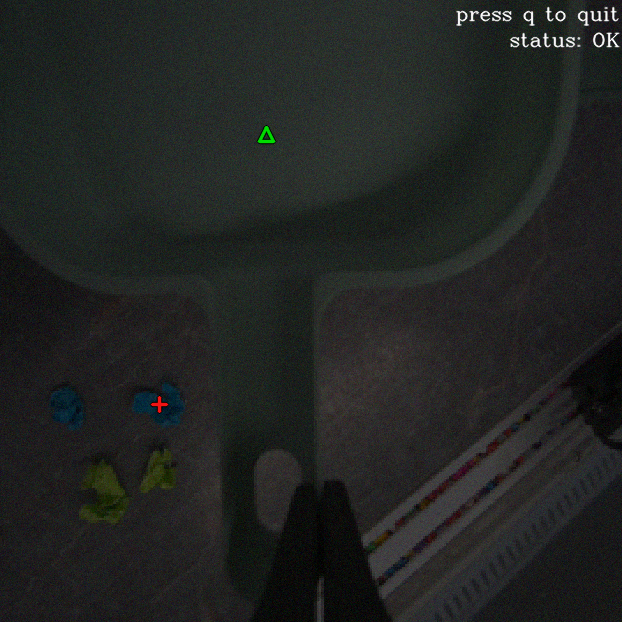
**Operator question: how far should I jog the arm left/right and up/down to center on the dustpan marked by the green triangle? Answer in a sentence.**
The move is 0.01m left and 0.08m up.

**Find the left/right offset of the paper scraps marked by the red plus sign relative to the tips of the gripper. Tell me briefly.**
0.11m left.

